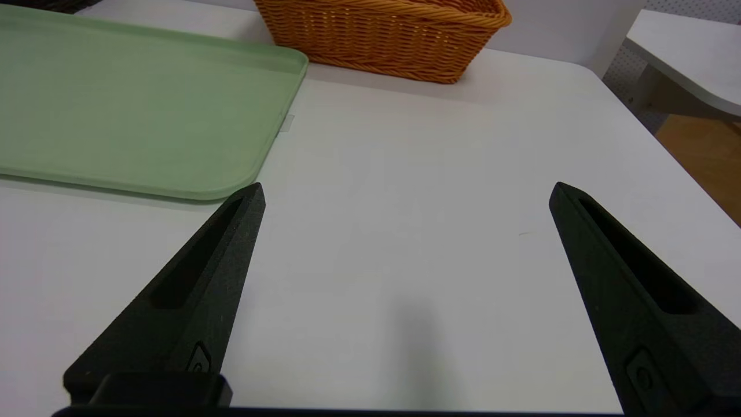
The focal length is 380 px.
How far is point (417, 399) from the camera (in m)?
0.180
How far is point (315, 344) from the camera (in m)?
0.194
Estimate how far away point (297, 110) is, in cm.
36.3
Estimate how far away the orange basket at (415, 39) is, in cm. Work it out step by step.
Real span ≈ 24.0 cm
Edges: (275, 41), (486, 41)
Span in the image = 486 − 275 = 211 px
Depth = focal length × real span ÷ span in the image = 380 × 24.0 ÷ 211 = 43.2 cm
